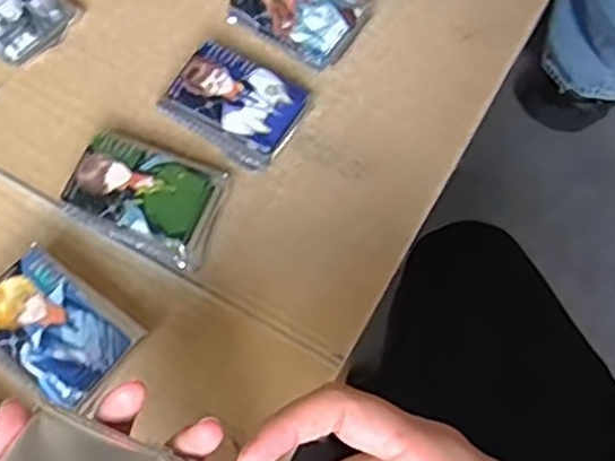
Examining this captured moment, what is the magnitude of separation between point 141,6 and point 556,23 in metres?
0.910

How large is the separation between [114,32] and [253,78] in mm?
118

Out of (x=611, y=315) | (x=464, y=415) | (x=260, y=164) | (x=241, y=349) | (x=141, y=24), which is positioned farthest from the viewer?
(x=611, y=315)

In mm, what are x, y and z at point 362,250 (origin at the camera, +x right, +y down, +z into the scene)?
(36, 13, 474)

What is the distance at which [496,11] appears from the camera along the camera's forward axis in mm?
552

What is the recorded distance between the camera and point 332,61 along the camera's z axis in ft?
1.726

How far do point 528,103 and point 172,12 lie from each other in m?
0.961

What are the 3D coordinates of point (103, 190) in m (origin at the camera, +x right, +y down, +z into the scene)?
(-0.130, -0.026, 0.463)

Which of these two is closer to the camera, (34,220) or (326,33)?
(34,220)

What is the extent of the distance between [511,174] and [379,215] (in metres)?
0.878

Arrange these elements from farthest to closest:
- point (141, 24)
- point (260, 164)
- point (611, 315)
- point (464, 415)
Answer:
point (611, 315), point (464, 415), point (141, 24), point (260, 164)

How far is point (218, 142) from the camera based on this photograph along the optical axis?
49.3cm

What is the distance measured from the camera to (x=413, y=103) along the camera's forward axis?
0.522m

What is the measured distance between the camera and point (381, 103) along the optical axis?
1.719 ft

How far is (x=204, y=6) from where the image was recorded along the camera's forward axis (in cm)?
55.0

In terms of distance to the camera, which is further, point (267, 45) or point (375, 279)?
point (267, 45)

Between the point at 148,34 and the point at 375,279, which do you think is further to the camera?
the point at 148,34

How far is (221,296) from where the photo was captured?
458mm

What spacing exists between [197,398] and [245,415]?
0.099 feet

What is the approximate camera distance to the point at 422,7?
22.12 inches

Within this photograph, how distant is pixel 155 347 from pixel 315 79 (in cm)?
22.2

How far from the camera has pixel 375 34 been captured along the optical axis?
0.547 meters

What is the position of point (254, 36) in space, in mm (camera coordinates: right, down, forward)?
(-39, -143, 537)
